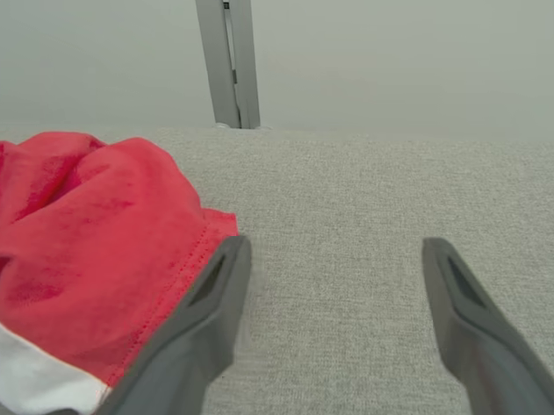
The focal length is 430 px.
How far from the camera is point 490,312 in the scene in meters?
0.078

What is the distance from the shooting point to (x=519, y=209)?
0.276m

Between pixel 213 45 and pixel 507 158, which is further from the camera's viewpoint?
pixel 213 45

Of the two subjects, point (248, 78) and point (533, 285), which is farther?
point (248, 78)

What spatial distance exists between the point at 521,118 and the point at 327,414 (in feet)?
2.093

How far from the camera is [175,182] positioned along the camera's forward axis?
225 millimetres

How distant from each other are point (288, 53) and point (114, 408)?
64.2 centimetres

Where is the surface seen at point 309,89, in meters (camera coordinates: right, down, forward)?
(0.053, -0.183, 0.677)

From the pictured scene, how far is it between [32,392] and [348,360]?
12.3 centimetres

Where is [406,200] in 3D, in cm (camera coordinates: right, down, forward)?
(8.8, -0.5, 28.9)

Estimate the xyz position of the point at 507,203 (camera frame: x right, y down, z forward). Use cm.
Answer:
(15.7, -0.2, 28.2)

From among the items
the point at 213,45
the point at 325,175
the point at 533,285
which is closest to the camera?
the point at 533,285

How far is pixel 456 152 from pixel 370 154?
0.246ft

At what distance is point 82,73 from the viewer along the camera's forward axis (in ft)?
2.345

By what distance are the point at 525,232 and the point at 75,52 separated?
686mm

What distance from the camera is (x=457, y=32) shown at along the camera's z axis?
595 millimetres

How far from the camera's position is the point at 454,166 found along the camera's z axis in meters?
0.330

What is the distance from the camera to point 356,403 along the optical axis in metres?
0.175

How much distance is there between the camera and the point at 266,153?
1.184 feet

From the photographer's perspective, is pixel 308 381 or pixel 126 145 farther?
pixel 126 145

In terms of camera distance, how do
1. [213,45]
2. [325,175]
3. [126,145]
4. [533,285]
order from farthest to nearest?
[213,45], [325,175], [126,145], [533,285]

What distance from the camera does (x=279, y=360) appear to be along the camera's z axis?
0.192m

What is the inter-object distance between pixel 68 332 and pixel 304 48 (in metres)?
0.566
